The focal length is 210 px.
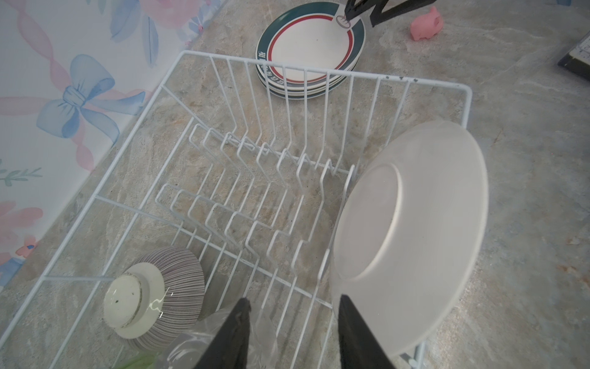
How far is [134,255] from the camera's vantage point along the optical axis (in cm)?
31.5

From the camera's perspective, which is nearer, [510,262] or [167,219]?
[510,262]

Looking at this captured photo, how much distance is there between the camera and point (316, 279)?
10.09 inches

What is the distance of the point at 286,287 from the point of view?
0.259 metres

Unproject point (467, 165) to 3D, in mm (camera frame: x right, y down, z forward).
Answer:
(95, -10, 117)

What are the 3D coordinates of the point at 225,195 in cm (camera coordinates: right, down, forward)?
(-10.8, 1.7, 32.0)

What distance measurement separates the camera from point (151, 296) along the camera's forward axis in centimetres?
21.0

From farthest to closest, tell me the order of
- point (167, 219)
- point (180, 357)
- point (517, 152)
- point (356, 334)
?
point (167, 219)
point (517, 152)
point (180, 357)
point (356, 334)

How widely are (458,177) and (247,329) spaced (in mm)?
131

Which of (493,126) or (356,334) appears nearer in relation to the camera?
(356,334)

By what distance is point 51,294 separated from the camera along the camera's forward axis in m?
0.320

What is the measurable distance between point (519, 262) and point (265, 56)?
0.433 meters

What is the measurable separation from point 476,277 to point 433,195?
179 millimetres

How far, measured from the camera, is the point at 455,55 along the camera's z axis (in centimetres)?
32.8

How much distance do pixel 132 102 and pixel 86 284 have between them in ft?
1.101

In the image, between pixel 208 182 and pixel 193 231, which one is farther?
pixel 208 182

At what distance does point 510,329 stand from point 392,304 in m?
0.195

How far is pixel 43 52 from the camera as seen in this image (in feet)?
1.034

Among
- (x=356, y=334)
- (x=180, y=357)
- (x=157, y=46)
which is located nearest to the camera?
(x=356, y=334)

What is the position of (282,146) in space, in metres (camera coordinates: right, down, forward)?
(-0.020, -0.056, 0.332)

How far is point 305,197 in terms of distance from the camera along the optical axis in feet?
0.968

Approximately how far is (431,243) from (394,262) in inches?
0.97

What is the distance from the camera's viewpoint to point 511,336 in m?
0.207
